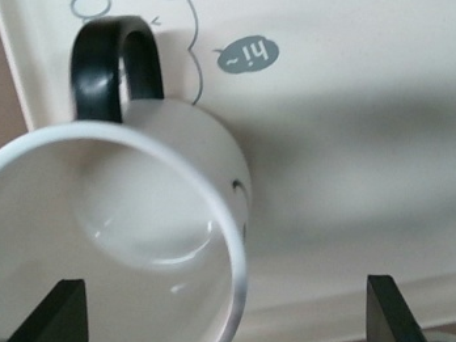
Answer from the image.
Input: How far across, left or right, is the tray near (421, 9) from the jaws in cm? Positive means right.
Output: 8.1
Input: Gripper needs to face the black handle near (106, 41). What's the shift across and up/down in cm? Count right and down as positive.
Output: -4.0, -8.1
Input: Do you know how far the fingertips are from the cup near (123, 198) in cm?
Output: 9.5
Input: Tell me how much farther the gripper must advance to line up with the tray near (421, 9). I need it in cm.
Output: 7.0
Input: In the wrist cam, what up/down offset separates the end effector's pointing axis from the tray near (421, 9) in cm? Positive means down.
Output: -9.7
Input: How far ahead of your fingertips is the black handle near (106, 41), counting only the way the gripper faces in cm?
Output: 0.9
